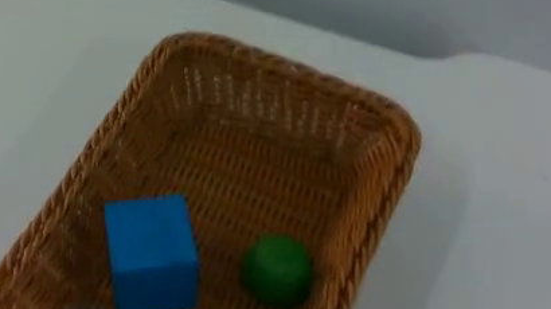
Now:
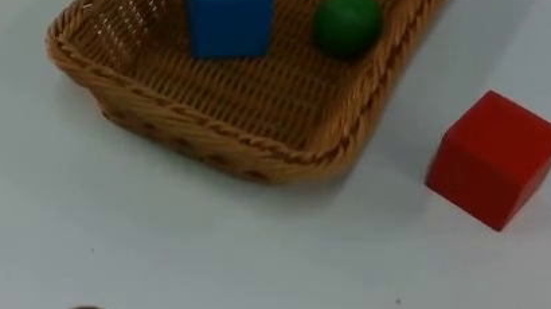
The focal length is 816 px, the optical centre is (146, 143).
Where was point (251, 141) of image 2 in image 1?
out of view
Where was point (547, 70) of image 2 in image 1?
[485, 297]
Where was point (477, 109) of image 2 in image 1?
out of view
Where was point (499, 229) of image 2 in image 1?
out of view
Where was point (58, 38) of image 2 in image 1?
out of view
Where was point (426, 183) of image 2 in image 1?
out of view
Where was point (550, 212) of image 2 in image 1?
out of view
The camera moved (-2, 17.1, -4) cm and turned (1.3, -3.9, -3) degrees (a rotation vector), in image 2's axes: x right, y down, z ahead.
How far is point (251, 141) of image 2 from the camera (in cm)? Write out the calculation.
In image 1: out of view, so can't triangulate
Depth by eye ≈ 42.7 cm
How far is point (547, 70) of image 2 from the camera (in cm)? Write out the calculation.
In image 1: (485, 297)
Lens distortion: small
Without the rotation = (485, 297) rotated by (-1.3, 3.9, 3) degrees = (545, 341)
Parallax in y = 341 − 70 = 271 px
Pixels from centre = 341 − 143 = 198 px
Depth = (focal length × move down − pixels from centre × move ahead) ÷ parallax = (816 × 17.1 − 198 × (-4)) ÷ 271 = (13953.6 − (-792)) ÷ 271 = 14745.6 ÷ 271 = 54.4 cm
